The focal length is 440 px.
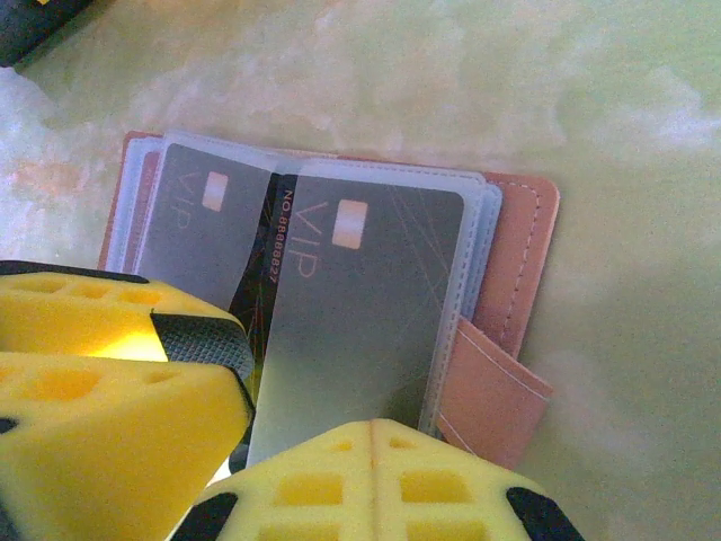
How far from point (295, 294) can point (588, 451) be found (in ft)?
0.235

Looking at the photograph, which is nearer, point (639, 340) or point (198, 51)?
point (639, 340)

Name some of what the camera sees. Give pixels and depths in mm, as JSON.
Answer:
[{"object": "dark VIP card", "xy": [361, 304], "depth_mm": 100}]

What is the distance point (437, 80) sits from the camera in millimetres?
109

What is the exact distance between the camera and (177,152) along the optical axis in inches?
5.53

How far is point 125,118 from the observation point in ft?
0.616

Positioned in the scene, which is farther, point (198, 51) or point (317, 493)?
point (198, 51)

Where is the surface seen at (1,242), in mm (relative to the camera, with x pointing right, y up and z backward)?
(-203, 16, -244)

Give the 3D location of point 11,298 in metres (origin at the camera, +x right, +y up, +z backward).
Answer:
(-0.079, -0.006, -0.098)

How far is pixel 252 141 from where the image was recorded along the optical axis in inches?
5.62

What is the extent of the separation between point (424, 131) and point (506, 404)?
0.067 m

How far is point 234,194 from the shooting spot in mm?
125

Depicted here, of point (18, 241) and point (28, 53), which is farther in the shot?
point (28, 53)

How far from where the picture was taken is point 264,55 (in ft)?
0.475

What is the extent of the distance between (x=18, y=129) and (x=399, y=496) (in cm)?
29.8

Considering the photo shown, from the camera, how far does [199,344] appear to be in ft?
0.355

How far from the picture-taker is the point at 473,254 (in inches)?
3.65
